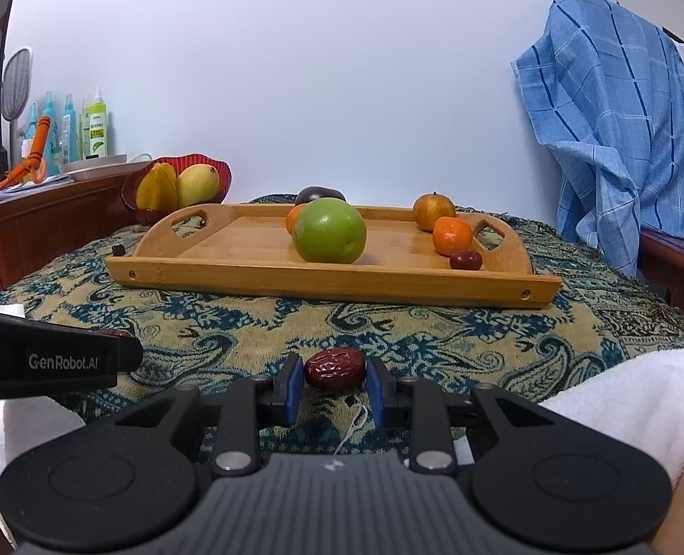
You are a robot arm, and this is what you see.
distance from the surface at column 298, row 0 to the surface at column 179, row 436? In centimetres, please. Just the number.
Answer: 88.7
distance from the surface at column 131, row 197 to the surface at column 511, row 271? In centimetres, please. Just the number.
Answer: 61.4
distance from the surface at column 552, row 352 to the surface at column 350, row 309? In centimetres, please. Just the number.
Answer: 14.5
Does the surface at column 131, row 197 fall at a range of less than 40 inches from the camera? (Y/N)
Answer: Y.
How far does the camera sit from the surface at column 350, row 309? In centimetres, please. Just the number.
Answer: 24.4
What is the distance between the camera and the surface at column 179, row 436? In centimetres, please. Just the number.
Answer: 6.6
